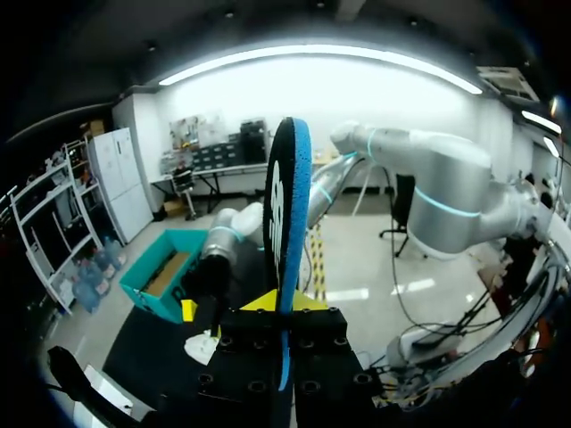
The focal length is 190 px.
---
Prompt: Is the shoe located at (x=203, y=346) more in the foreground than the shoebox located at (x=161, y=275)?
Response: Yes.

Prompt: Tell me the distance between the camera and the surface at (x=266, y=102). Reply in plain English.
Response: I'd estimate 2.59 meters.

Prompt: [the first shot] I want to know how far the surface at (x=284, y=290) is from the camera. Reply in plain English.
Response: I'd say 0.08 meters.

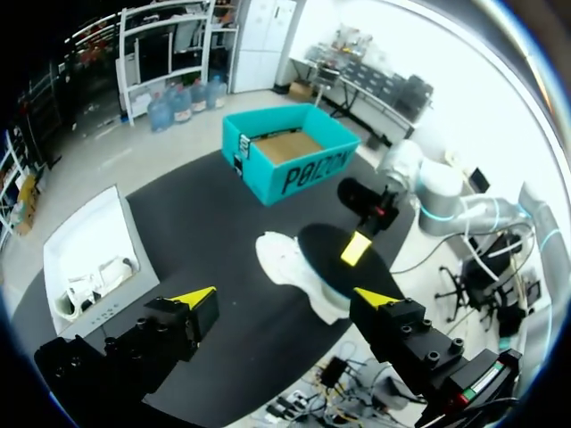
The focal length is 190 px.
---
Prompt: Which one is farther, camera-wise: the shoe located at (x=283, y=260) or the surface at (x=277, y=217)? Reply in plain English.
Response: Looks like the surface at (x=277, y=217).

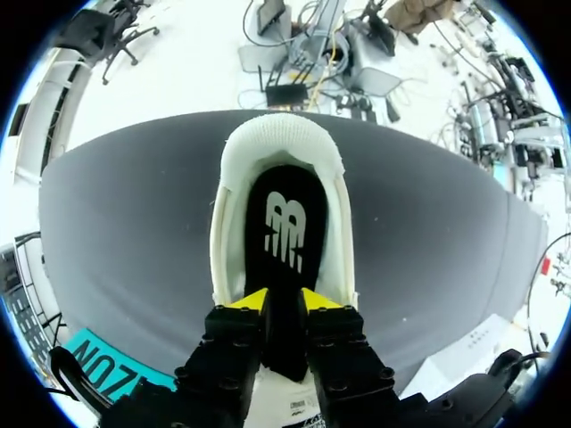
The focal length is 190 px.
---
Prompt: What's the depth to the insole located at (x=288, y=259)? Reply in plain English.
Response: Close to 0.13 meters.

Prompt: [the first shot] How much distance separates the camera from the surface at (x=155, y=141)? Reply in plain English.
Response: Maybe 2.81 meters.

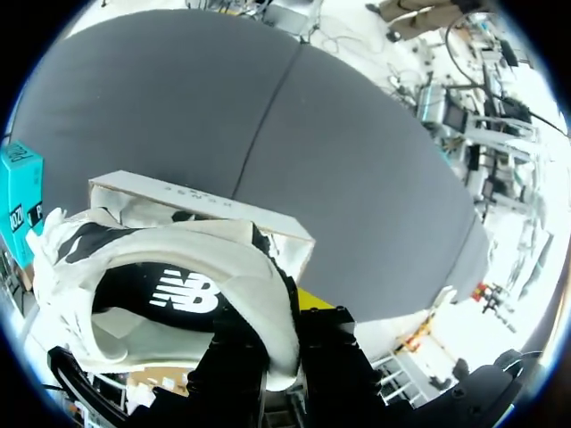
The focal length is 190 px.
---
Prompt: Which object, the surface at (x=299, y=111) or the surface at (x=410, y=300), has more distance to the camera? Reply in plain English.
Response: My answer is the surface at (x=410, y=300).

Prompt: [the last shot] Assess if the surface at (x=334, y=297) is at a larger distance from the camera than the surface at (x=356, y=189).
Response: Yes.

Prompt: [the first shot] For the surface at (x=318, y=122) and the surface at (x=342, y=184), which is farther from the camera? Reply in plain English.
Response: That would be the surface at (x=318, y=122).

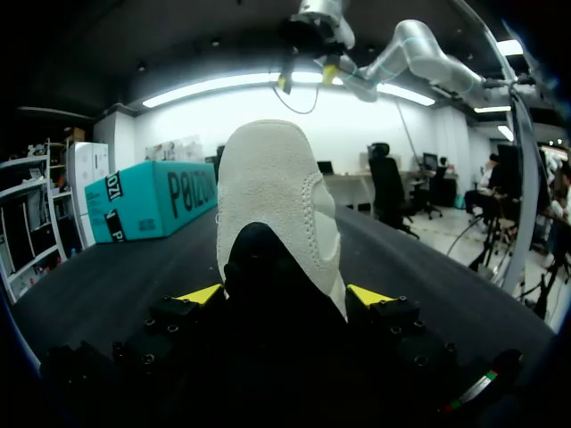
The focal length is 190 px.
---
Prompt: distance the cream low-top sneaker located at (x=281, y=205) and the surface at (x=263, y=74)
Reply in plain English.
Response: Looks like 3.15 meters.

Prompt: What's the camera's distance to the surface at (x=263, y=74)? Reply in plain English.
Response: Looks like 2.28 meters.

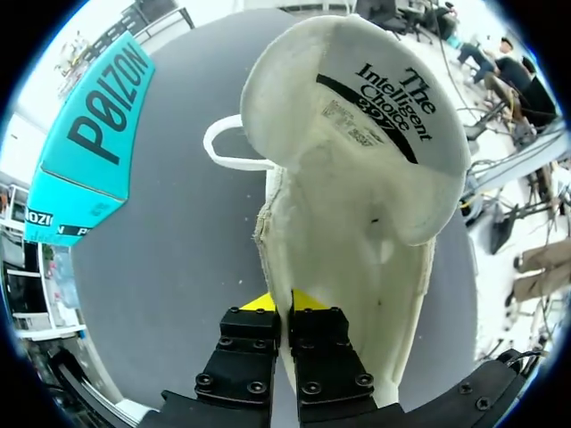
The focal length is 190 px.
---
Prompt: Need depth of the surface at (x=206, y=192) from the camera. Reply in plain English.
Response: I'd estimate 0.19 meters.

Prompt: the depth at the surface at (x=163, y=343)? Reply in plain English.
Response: Roughly 0.16 meters.

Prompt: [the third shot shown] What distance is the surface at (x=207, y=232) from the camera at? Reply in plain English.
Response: About 0.17 meters from the camera.

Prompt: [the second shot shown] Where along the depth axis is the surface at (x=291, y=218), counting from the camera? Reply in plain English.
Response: The surface at (x=291, y=218) sits about 0.55 meters away.

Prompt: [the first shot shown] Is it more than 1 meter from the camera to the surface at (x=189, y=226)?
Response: Yes.

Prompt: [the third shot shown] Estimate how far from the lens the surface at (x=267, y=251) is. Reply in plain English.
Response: 0.13 meters from the camera.

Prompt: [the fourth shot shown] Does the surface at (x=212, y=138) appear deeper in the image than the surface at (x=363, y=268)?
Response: No.

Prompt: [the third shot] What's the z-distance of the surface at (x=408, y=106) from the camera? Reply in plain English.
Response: About 0.90 meters.

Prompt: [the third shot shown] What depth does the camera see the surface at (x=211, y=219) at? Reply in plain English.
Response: 0.17 meters from the camera.

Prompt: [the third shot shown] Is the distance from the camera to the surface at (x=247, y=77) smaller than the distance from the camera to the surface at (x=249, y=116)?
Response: No.

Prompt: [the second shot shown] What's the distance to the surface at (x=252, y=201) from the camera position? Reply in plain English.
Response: Looks like 0.55 meters.

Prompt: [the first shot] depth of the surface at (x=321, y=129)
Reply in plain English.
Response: Maybe 2.73 meters.

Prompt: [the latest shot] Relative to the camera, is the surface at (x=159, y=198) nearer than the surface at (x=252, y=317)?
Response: No.

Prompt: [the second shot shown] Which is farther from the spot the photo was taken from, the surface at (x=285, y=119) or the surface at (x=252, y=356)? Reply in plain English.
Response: The surface at (x=285, y=119) is deeper.

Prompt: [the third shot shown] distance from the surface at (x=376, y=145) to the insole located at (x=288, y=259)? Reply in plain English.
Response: ~0.15 meters

